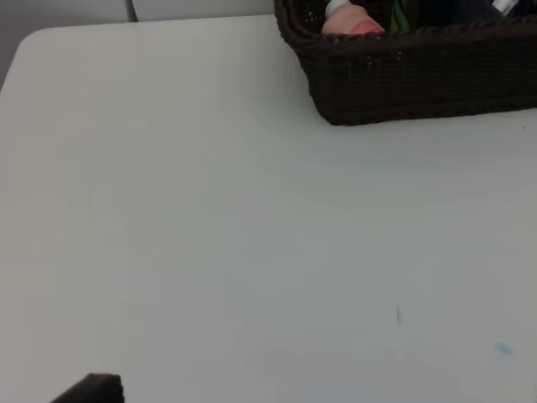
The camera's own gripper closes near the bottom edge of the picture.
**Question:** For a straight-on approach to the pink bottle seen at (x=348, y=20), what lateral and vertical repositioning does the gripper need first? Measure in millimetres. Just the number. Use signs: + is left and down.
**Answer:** -27, -48

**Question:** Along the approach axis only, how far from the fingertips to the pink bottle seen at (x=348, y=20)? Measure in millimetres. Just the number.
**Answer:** 416

